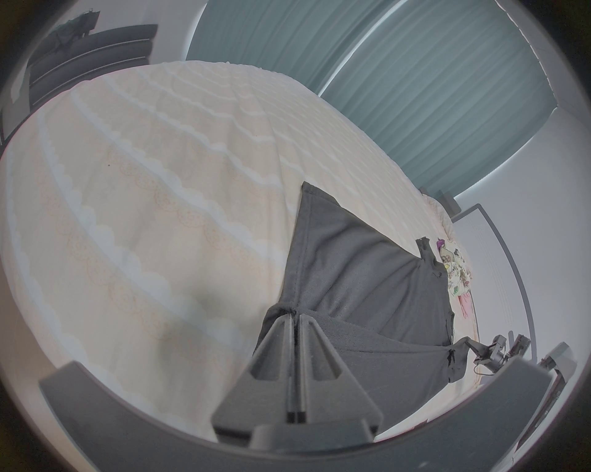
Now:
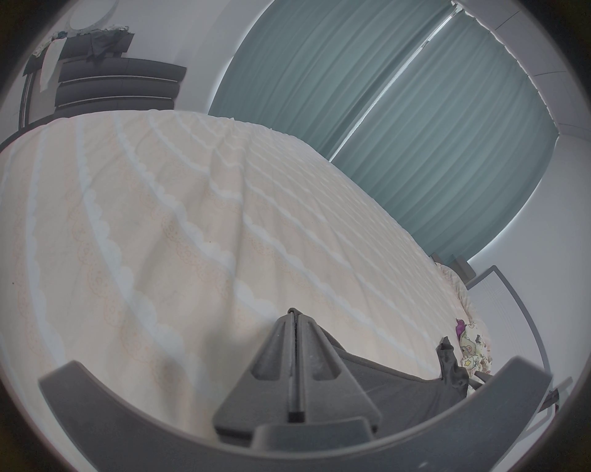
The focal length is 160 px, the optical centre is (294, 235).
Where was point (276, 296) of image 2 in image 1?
[298, 166]
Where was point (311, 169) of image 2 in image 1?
[303, 101]
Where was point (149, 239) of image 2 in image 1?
[221, 134]
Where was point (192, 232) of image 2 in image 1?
[244, 132]
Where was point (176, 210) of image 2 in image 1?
[229, 121]
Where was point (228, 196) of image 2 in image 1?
[255, 116]
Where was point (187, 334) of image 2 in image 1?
[259, 172]
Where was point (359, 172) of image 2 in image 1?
[349, 106]
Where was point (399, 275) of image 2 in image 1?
[382, 184]
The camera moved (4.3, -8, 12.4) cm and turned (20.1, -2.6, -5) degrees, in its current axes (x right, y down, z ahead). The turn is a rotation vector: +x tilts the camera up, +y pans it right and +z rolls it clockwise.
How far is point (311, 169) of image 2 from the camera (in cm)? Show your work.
Same point in image 1: (303, 101)
Lens distortion: too large to triangulate
Estimated depth ≈ 59.6 cm
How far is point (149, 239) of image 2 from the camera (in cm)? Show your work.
Same point in image 1: (221, 134)
Lens distortion: too large to triangulate
Estimated depth ≈ 11.1 cm
